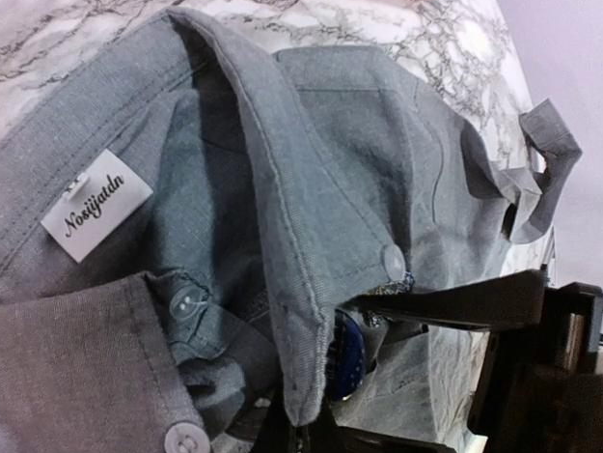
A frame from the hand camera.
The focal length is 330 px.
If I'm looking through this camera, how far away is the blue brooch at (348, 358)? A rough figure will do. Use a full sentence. The picture puts the blue brooch at (348, 358) at a depth of 14 cm.
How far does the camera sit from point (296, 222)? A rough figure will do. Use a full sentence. The camera is separated from point (296, 222) by 8 cm.
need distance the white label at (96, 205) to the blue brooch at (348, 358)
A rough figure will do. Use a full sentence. The vector from the white label at (96, 205) to the blue brooch at (348, 358) has a length of 12 cm.
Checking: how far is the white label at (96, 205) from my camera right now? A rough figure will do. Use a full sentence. The range from the camera to the white label at (96, 205) is 9 cm.
